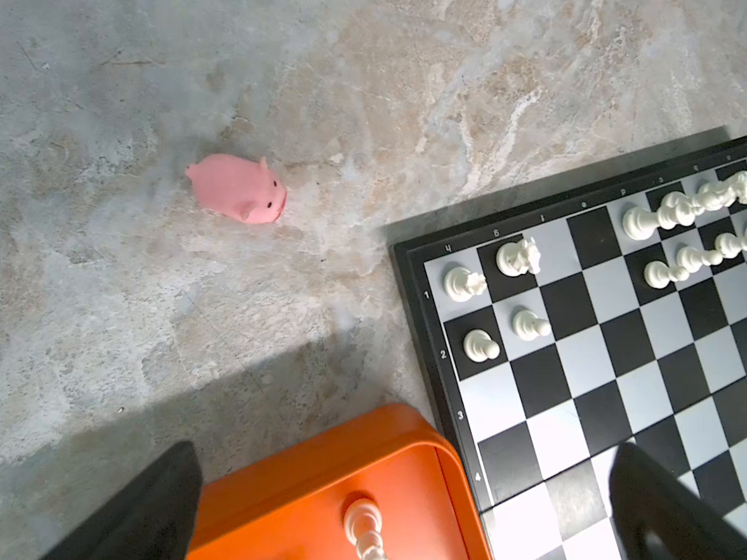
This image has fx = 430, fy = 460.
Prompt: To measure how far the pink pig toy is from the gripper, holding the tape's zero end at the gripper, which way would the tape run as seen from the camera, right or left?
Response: Left

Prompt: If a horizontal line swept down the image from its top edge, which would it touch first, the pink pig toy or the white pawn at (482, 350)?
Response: The pink pig toy

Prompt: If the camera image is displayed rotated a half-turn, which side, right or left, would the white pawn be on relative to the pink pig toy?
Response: Left

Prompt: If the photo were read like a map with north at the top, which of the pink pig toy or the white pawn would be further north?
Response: The pink pig toy

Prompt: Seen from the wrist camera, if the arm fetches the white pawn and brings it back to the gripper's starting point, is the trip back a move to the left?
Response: Yes

